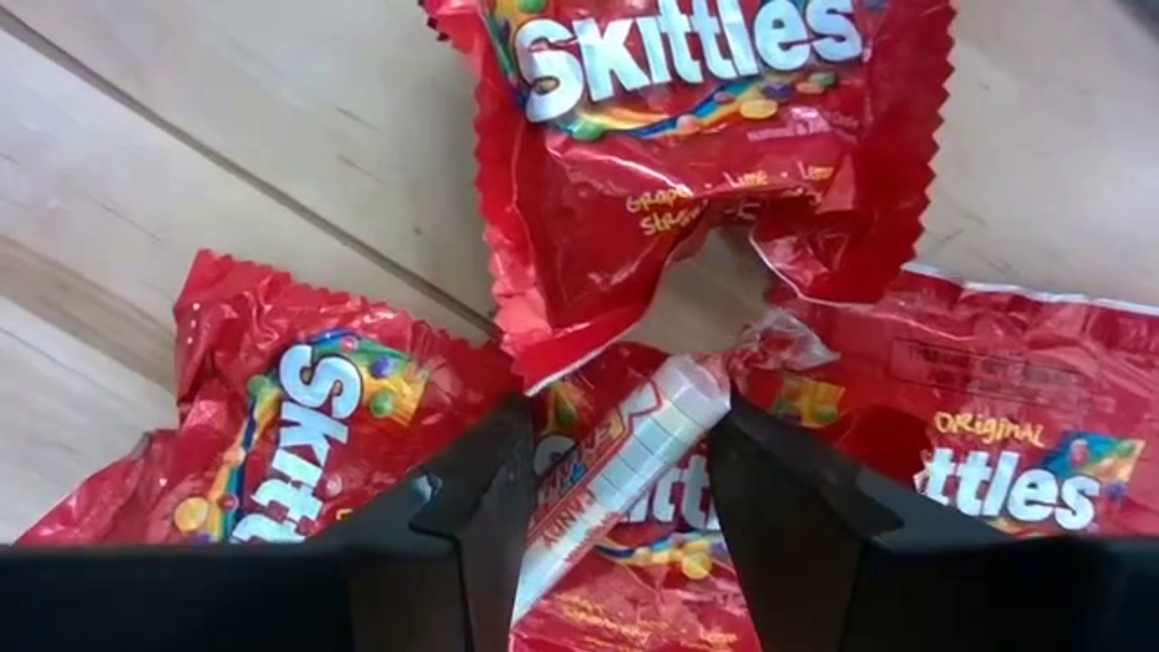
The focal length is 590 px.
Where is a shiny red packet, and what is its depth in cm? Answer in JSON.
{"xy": [681, 116], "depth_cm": 8.6}
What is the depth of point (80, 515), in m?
0.107
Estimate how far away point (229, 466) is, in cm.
10.1
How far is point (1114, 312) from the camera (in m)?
0.103
